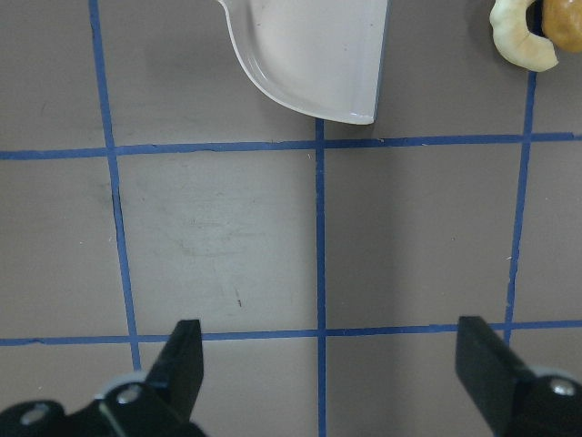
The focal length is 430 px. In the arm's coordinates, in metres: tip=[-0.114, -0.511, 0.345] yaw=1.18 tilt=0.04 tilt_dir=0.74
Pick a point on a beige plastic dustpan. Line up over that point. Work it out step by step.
Beige plastic dustpan: at (310, 54)
Spot straight below the gripper: (305, 184)
Error right in the picture ≈ 0.007 m
Error up in the picture ≈ 0.143 m
Picture right, in the arm's axes = (cos(yaw), sin(yaw)) = (cos(1.18), sin(1.18)) = (0.381, 0.925)
Picture up, in the arm's axes = (-sin(yaw), cos(yaw)) = (-0.925, 0.381)
Move = error right × picture right + error up × picture up = 0.007 × (0.381, 0.925) + 0.143 × (-0.925, 0.381) = (-0.130, 0.061) m
New position = tip + move = (-0.114, -0.511) + (-0.130, 0.061) = (-0.244, -0.450) m
Length of the move = √((-0.130)² + 0.061²) = 0.144 m
Already lined up (within 0.02 m)? 0.144 ≥ 0.02, so no
